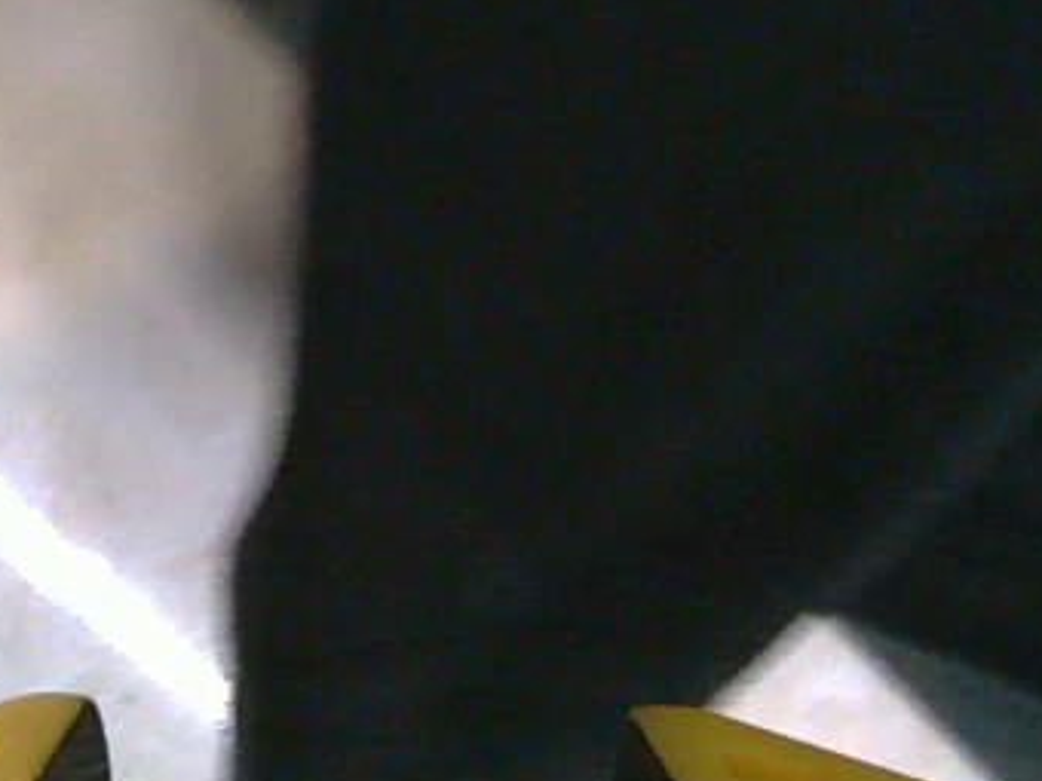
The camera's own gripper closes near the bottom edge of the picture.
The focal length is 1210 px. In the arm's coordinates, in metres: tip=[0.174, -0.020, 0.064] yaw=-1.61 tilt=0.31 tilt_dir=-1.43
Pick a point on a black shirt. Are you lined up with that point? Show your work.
Black shirt: pixel (770, 191)
Spot straight below the gripper: (216, 428)
Offset right in the image ≈ 0.065 m
Offset up in the image ≈ 0.027 m
Image right, in the arm's axes = (cos(yaw), sin(yaw)) = (cos(-1.61), sin(-1.61)) = (-0.039, -0.999)
Image up, in the arm's axes = (-sin(yaw), cos(yaw)) = (0.999, -0.039)
Move = offset right × image right + offset up × image up = 0.065 × (-0.039, -0.999) + 0.027 × (0.999, -0.039) = (0.024, -0.066) m
Goal = tip + move = (0.174, -0.020) + (0.024, -0.066) = (0.198, -0.086) m
Length of the move = √(0.024² + (-0.066)²) = 0.070 m
Lined up (within 0.02 m)? 0.070 ≥ 0.02, so no
